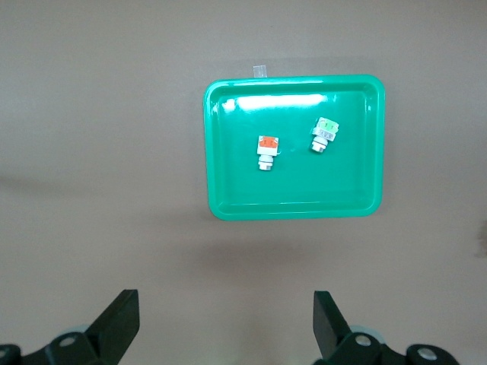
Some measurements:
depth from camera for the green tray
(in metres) 0.590 m
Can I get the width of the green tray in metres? 0.332 m
